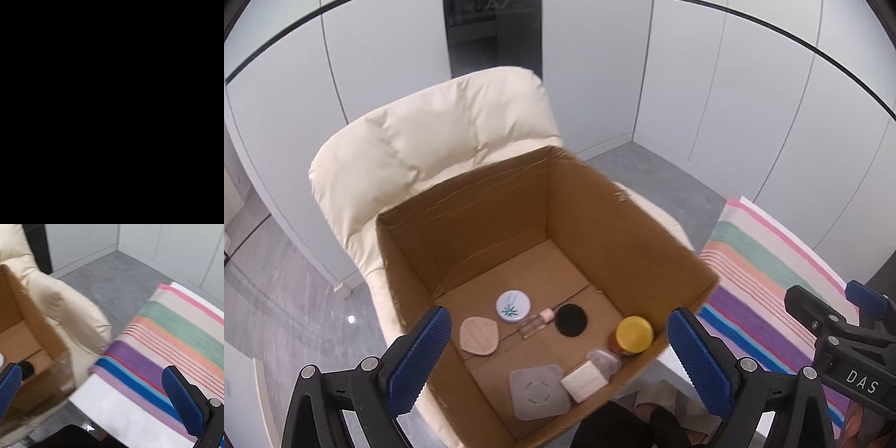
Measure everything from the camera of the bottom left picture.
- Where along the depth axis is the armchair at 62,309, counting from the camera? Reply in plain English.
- Measured from the camera, the armchair at 62,309 is 44.0 centimeters away.
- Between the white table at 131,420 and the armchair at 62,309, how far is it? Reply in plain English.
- The armchair at 62,309 and the white table at 131,420 sit about 33.0 centimeters from each other.
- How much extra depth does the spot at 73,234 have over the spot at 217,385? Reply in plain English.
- The difference in camera distance, the spot at 73,234 minus the spot at 217,385, is 68.6 centimeters.
